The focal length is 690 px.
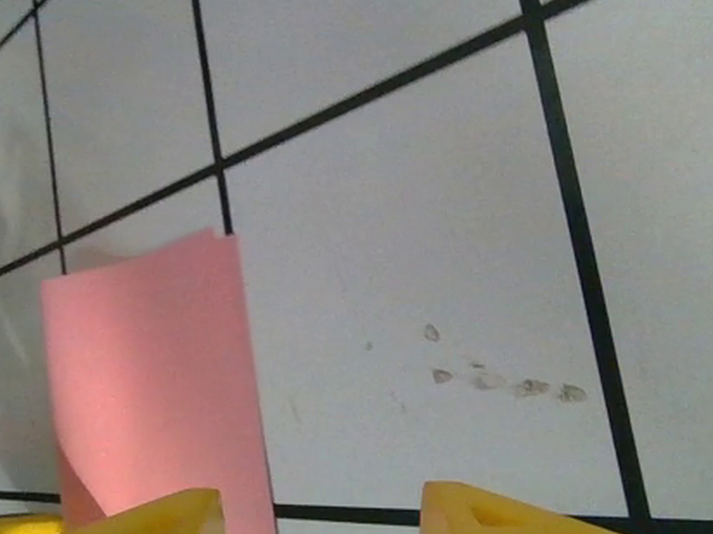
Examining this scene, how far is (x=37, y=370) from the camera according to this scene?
0.904 ft

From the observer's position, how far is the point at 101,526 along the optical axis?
77 millimetres

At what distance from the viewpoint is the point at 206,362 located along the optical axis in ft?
0.68

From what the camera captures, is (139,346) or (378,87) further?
(139,346)

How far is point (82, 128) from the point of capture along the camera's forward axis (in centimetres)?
25.1

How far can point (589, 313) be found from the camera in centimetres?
13.4

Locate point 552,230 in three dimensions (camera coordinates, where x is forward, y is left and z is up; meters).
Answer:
(0.138, -0.039, 0.007)

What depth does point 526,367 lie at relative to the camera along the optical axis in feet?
0.47

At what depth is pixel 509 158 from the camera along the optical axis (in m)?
0.14

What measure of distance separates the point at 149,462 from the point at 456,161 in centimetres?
14.6

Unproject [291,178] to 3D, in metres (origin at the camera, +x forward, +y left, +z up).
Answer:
(0.183, 0.018, 0.024)

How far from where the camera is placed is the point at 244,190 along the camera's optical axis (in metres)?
0.19

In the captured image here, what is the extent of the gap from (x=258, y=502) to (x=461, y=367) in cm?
7.9

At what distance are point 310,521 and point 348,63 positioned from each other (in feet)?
0.39

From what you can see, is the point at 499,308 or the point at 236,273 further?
the point at 236,273

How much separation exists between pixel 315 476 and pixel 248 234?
0.07 metres

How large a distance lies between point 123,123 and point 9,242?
0.10 meters

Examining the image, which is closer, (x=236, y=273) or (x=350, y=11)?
(x=350, y=11)

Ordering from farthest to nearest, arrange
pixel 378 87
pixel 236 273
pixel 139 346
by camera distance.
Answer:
pixel 139 346 → pixel 236 273 → pixel 378 87

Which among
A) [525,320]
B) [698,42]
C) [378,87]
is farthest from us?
[378,87]

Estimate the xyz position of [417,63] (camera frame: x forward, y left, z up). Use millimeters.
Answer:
(157, -14, 47)

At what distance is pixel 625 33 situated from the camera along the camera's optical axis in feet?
0.42

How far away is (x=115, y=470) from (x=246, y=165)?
0.404 feet
